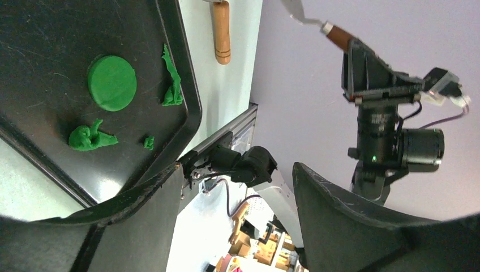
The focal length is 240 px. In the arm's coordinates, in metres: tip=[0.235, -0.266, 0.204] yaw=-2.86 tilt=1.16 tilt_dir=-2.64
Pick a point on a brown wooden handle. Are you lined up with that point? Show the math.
Brown wooden handle: at (221, 45)
Going straight down, the gripper lands at: (32, 100)
Gap right in the image ≈ 0.316 m
Gap up in the image ≈ -0.046 m (as if seen from straight overhead; perspective puts the point's pixel above the landing spot)
Image right, in the arm's axes = (cos(yaw), sin(yaw)) = (cos(-2.86), sin(-2.86)) = (-0.961, -0.278)
Image up, in the arm's axes = (-sin(yaw), cos(yaw)) = (0.278, -0.961)
Move = gap right × image right + gap up × image up = 0.316 × (-0.961, -0.278) + (-0.046) × (0.278, -0.961) = (-0.316, -0.044) m
Target = tip + move = (0.235, -0.266) + (-0.316, -0.044) = (-0.081, -0.310) m
Distance to move = √((-0.316)² + (-0.044)²) = 0.319 m
Lined up (within 0.02 m)? 0.319 ≥ 0.02, so no
